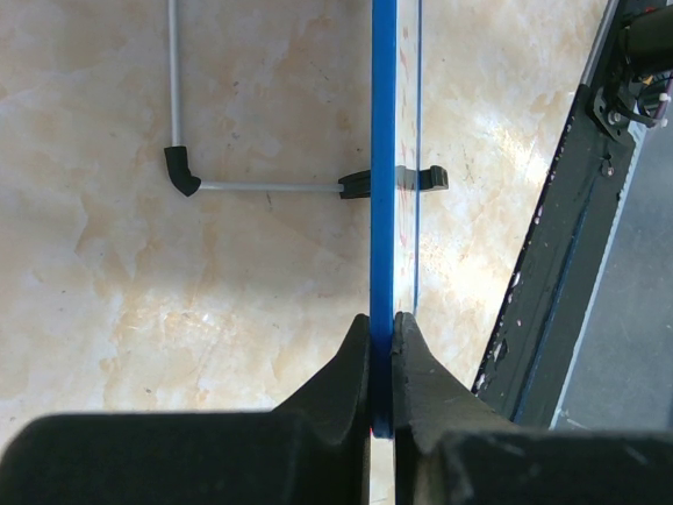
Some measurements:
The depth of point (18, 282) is 23.5 cm.
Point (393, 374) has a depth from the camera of 9.5 cm.
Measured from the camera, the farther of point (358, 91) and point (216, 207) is point (358, 91).
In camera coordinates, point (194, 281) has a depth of 27.8 cm.
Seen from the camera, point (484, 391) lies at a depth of 41.3 cm.
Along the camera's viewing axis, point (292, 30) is 29.8 cm out.
